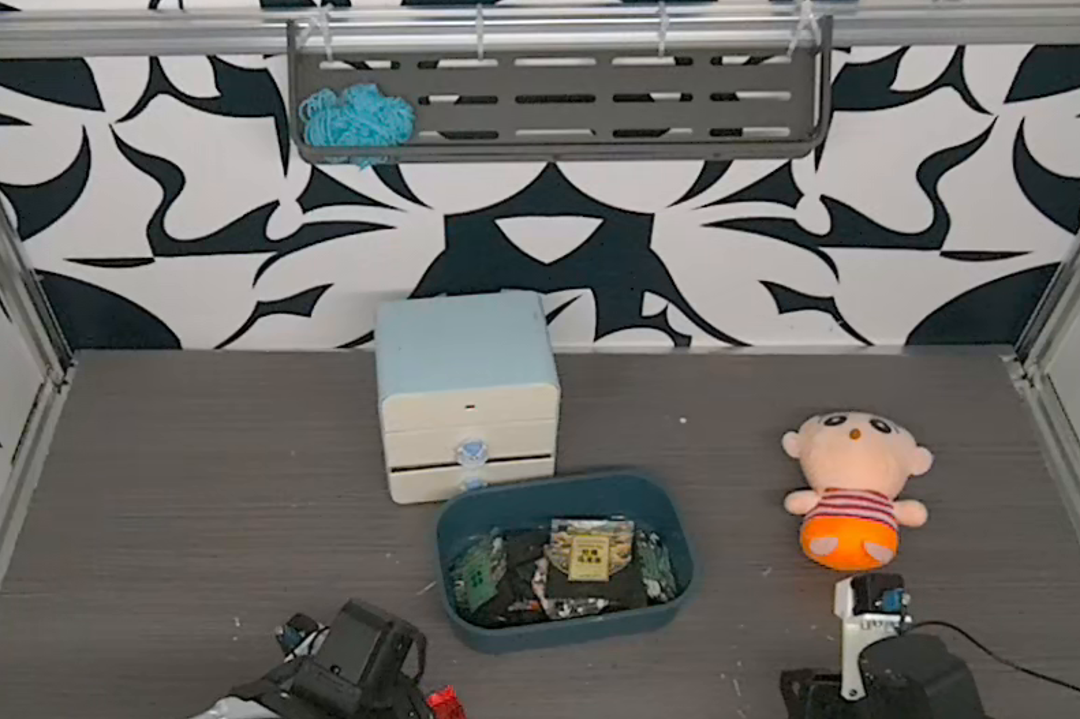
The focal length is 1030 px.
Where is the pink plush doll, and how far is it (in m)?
(854, 509), 1.014 m
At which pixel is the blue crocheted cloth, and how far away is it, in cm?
(361, 120), 92.5 cm
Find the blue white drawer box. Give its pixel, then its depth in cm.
(471, 389), 98.4 cm
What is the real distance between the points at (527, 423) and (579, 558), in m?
0.145
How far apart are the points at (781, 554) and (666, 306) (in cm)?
33.8
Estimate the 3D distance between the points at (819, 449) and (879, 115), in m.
0.335
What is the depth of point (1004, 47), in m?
0.979
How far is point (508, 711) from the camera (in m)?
0.943
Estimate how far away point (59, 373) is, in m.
1.245
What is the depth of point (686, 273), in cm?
118.2
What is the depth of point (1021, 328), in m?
1.243
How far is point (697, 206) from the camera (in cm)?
111.8
